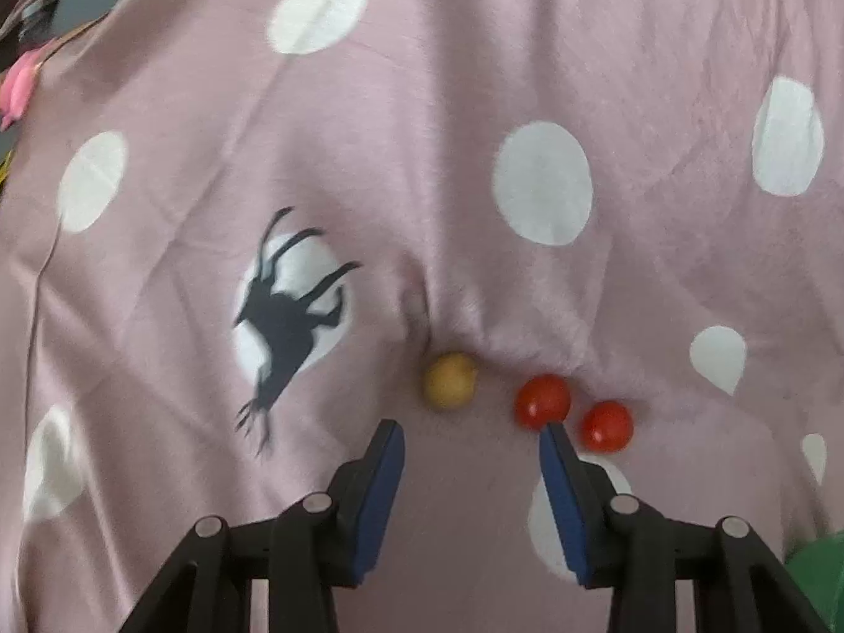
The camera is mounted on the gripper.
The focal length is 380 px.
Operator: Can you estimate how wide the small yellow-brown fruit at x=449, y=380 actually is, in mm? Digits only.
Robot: 25
